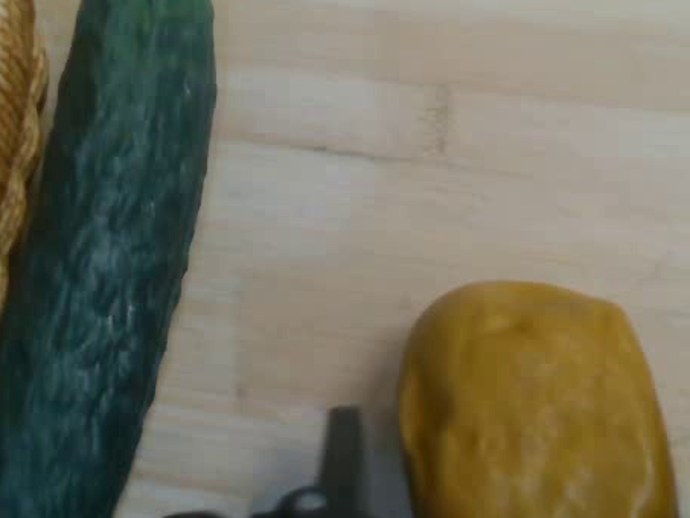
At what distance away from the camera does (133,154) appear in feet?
0.702

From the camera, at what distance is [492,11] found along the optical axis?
267 millimetres

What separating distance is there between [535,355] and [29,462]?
10.8 centimetres

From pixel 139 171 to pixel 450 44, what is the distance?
0.331ft

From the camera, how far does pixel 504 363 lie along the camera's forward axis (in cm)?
19.4

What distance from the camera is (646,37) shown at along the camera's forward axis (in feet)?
0.858

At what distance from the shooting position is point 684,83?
25.6 centimetres

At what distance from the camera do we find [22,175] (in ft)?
0.662

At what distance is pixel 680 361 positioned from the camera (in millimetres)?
232

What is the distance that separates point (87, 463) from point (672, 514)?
12.2cm

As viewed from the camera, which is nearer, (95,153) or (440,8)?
(95,153)

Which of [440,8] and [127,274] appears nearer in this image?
[127,274]

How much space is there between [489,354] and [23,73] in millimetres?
114

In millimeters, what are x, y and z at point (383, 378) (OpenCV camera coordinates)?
(10, 31, 235)

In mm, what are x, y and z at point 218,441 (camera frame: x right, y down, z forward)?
(-32, 46, 232)

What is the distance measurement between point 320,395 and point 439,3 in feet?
0.391

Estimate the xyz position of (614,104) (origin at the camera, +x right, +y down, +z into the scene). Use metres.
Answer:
(0.075, -0.043, 0.256)

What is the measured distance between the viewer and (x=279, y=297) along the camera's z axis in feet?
0.799

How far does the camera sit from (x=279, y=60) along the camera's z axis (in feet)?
0.874

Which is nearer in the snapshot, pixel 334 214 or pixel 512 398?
pixel 512 398

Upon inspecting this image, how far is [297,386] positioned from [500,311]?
0.060 metres
